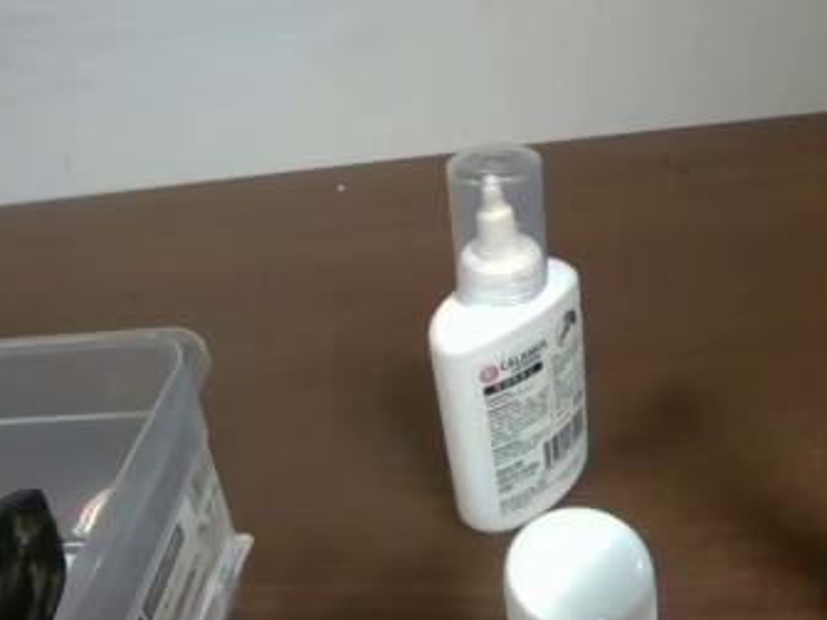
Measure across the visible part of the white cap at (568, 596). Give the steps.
Physical size ≈ 2.8 cm
Edge pixels: (504, 596), (655, 596)
Size in pixels = 655 - 504 = 151 px
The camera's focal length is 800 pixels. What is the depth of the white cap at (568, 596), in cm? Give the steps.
Distance from the camera = focal length * physical size / size in pixels = 800 * 2.8 / 151 = 14.8 cm
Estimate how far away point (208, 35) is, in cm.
58.9
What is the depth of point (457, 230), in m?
0.27
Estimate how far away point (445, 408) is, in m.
0.27
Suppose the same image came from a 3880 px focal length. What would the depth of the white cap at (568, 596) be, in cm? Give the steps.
Distance from the camera = focal length * physical size / size in pixels = 3880 * 2.8 / 151 = 71.9 cm
